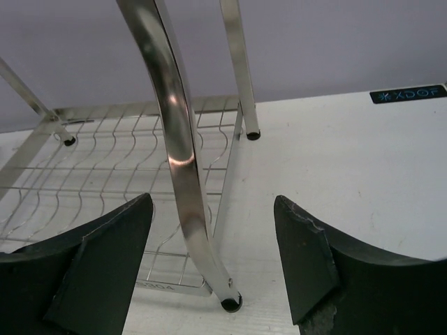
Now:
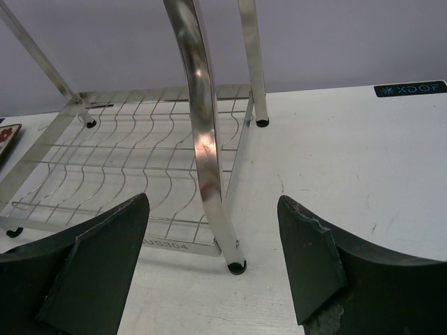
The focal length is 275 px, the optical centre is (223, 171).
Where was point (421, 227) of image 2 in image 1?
[434, 250]
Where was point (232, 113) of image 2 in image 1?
[220, 127]
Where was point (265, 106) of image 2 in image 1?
[255, 117]
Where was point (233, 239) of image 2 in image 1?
[225, 279]
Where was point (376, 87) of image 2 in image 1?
[371, 93]
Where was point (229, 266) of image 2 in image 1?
[222, 303]
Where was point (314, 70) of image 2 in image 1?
[305, 77]
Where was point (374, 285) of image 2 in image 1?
on the gripper
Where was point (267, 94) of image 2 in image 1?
[257, 104]
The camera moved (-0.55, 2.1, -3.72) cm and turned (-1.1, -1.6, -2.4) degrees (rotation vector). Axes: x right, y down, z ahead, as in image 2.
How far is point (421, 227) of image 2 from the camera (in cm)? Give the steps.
Same point in image 1: (434, 250)
Lens distortion: small
With the camera's turn undone = (434, 250) rotated by (1.1, 1.6, 2.4) degrees = (442, 255)
Disparity in y = 255 - 227 = 28 px
Pixels from centre = 255 - 171 = 84 px
Depth = (focal length · move down - pixels from centre · move ahead) / disparity = (275 · 2.1 - 84 · (-3.72)) / 28 = (577.5 - (-312.48)) / 28 = 889.98 / 28 = 31.8 cm
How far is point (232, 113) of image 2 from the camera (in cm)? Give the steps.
Same point in image 1: (220, 127)
Lens distortion: small
With the camera's turn undone = (220, 127) rotated by (1.1, 1.6, 2.4) degrees = (230, 122)
Disparity in y = 122 - 113 = 9 px, too small to triangulate
Depth ≈ 52.4 cm
